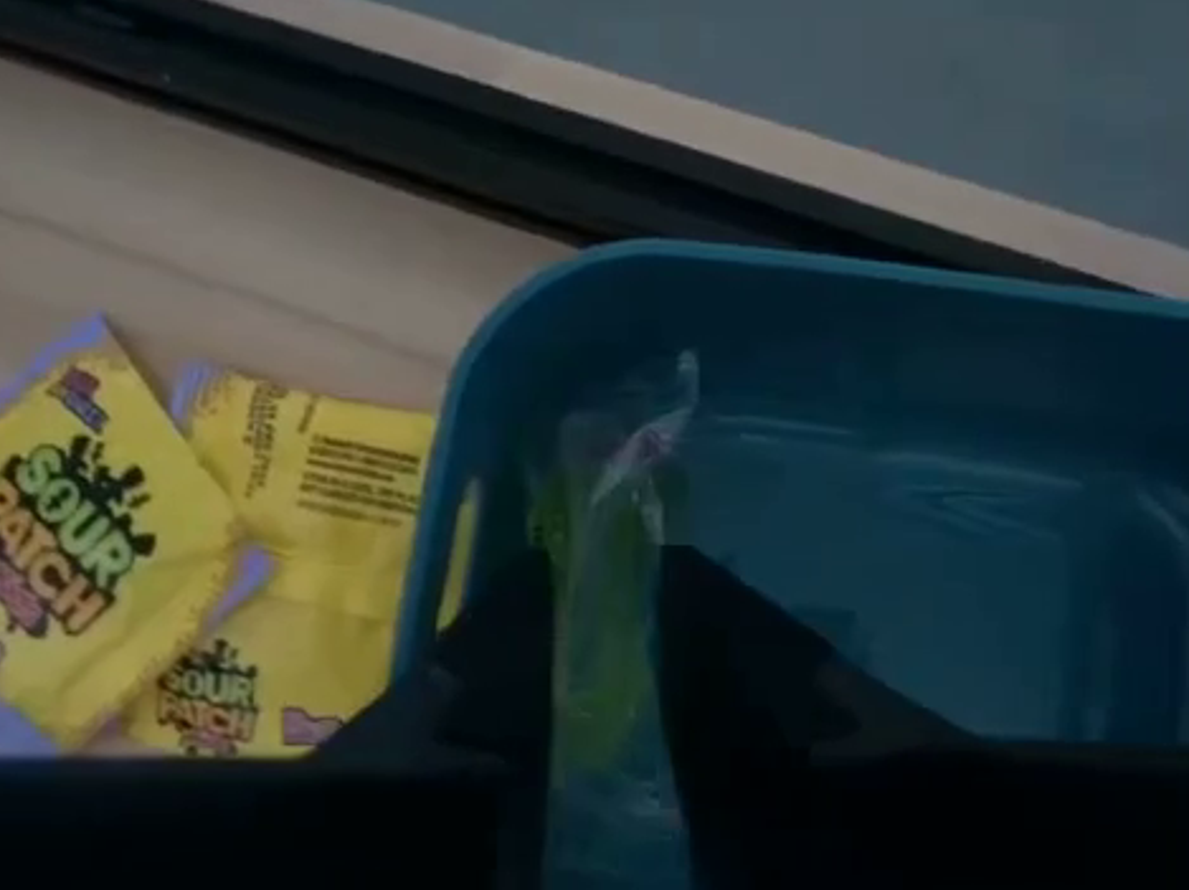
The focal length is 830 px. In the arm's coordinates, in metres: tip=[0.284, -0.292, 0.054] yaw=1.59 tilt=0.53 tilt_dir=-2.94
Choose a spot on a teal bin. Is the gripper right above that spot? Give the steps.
Teal bin: pixel (995, 470)
Spot straight below the gripper: (587, 577)
Error right in the picture ≈ 0.078 m
Error up in the picture ≈ 0.020 m
Picture right, in the arm's axes = (cos(yaw), sin(yaw)) = (cos(1.59), sin(1.59)) = (-0.019, 1.000)
Picture up, in the arm's axes = (-sin(yaw), cos(yaw)) = (-1.000, -0.019)
Move = error right · picture right + error up · picture up = 0.078 · (-0.019, 1.000) + 0.020 · (-1.000, -0.019) = (-0.021, 0.078) m
Goal = tip + move = (0.284, -0.292) + (-0.021, 0.078) = (0.263, -0.214) m
Length of the move = √((-0.021)² + 0.078²) = 0.081 m
Lined up (within 0.02 m)? 0.081 ≥ 0.02, so no
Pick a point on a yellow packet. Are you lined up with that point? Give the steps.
Yellow packet: pixel (36, 551)
Spot straight below the gripper: (587, 577)
Error right in the picture ≈ -0.112 m
Error up in the picture ≈ 0.004 m
Picture right, in the arm's axes = (cos(yaw), sin(yaw)) = (cos(1.59), sin(1.59)) = (-0.019, 1.000)
Picture up, in the arm's axes = (-sin(yaw), cos(yaw)) = (-1.000, -0.019)
Move = error right · picture right + error up · picture up = -0.112 · (-0.019, 1.000) + 0.004 · (-1.000, -0.019) = (-0.002, -0.112) m
Goal = tip + move = (0.284, -0.292) + (-0.002, -0.112) = (0.282, -0.404) m
Length of the move = √((-0.002)² + (-0.112)²) = 0.112 m
Lined up (within 0.02 m)? 0.112 ≥ 0.02, so no
